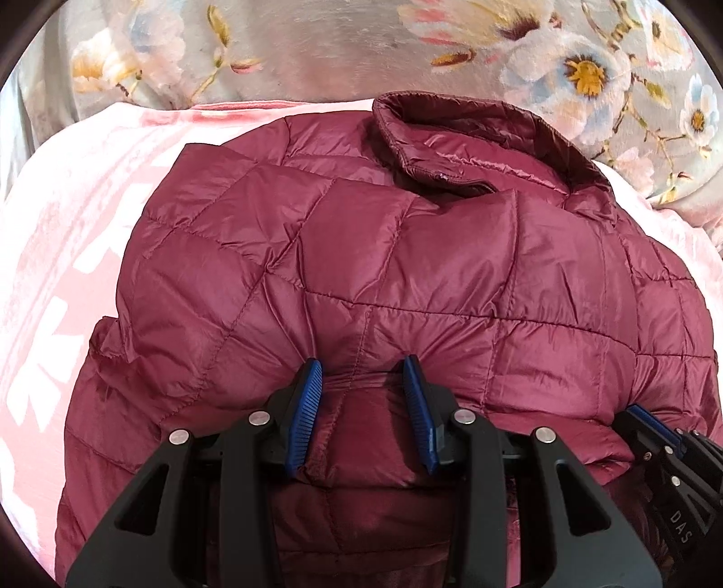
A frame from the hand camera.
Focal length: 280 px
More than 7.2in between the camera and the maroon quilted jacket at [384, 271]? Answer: no
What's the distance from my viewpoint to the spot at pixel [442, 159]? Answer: 0.175m
